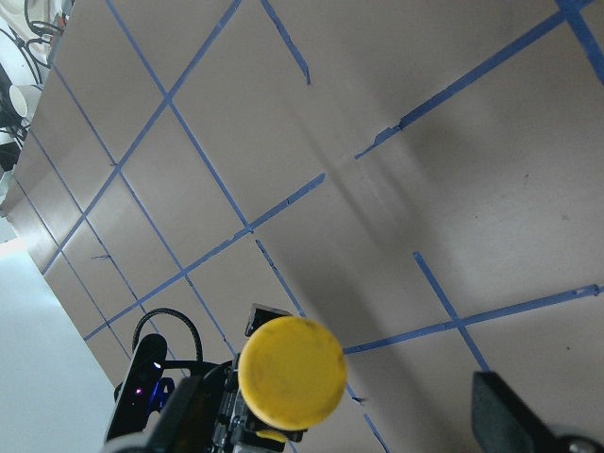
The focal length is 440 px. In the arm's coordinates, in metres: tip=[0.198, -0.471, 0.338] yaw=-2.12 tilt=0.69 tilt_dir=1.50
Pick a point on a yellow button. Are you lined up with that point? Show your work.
Yellow button: pixel (293, 365)
Going straight down, the gripper lands at: (533, 166)
Offset right in the image ≈ -0.056 m
Offset up in the image ≈ -0.050 m
Image right, in the arm's axes = (cos(yaw), sin(yaw)) = (cos(-2.12), sin(-2.12)) = (-0.522, -0.853)
Image up, in the arm's axes = (-sin(yaw), cos(yaw)) = (0.853, -0.522)
Move = offset right × image right + offset up × image up = -0.056 × (-0.522, -0.853) + (-0.050) × (0.853, -0.522) = (-0.013, 0.074) m
Target = tip + move = (0.198, -0.471) + (-0.013, 0.074) = (0.185, -0.397) m
Distance to move = √((-0.013)² + 0.074²) = 0.075 m
Lined up (within 0.02 m)? 0.075 ≥ 0.02, so no
